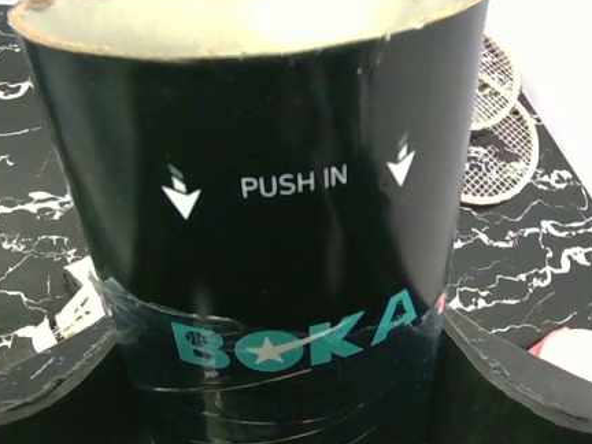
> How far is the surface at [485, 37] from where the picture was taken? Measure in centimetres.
77.4
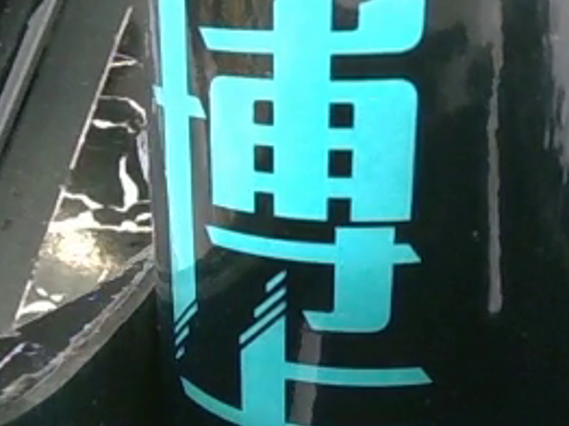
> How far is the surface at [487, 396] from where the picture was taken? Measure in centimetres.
8.5
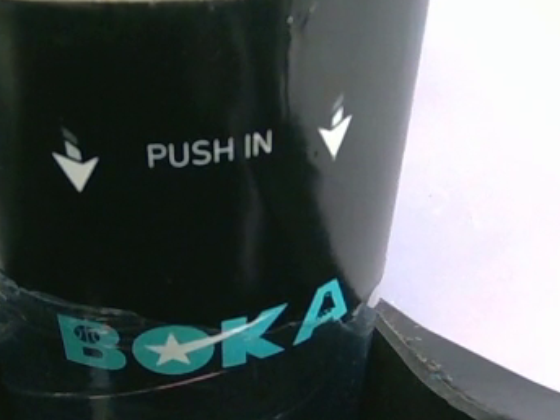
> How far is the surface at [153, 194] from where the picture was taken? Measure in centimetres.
6.1
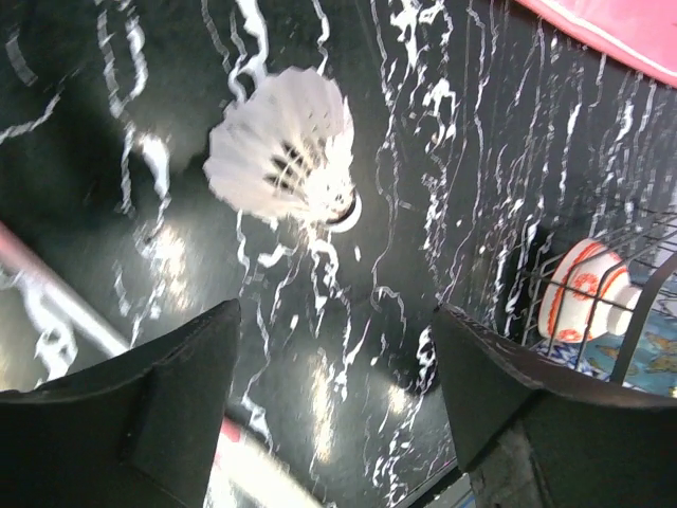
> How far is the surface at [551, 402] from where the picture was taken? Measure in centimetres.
6.6
